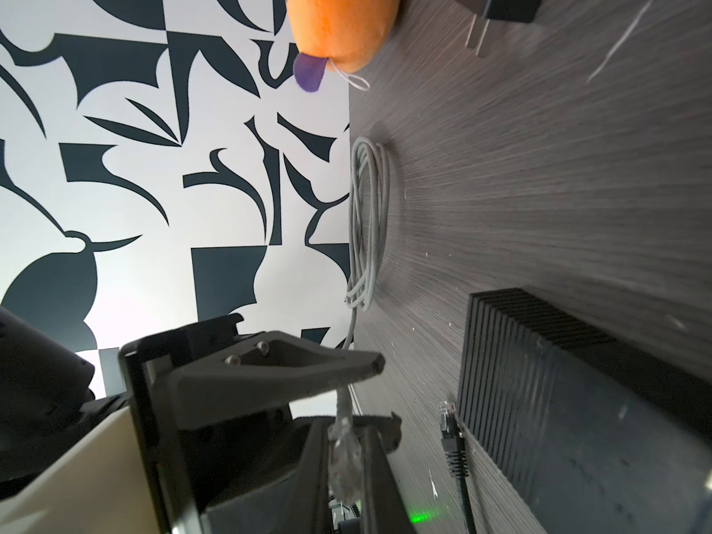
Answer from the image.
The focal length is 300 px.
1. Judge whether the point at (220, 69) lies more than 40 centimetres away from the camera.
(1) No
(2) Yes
(2)
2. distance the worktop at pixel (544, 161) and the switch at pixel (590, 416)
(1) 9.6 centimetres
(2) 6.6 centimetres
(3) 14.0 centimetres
(1)
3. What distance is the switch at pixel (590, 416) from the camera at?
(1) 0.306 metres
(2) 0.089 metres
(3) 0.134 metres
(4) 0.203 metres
(2)
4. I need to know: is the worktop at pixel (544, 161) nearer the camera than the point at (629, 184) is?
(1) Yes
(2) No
(2)
